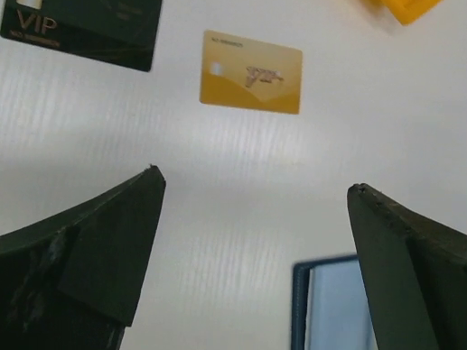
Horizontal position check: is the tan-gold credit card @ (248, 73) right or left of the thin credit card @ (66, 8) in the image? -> Right.
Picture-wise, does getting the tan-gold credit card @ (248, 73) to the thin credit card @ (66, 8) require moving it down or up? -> Up.
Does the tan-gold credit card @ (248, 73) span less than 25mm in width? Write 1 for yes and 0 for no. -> 0
